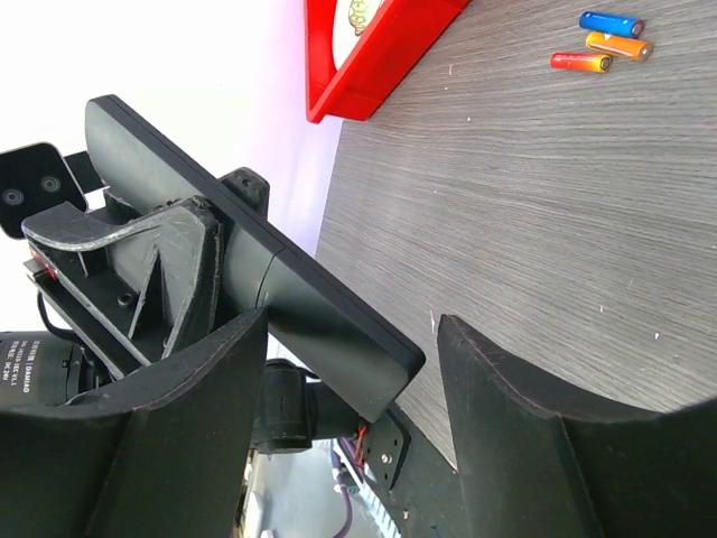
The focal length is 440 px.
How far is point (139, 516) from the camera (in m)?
0.067
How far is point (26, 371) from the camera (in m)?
0.231
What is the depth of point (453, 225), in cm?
39.8
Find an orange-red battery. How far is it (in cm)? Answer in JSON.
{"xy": [561, 61], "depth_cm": 29.6}
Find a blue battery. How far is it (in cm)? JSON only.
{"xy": [616, 25], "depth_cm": 26.3}
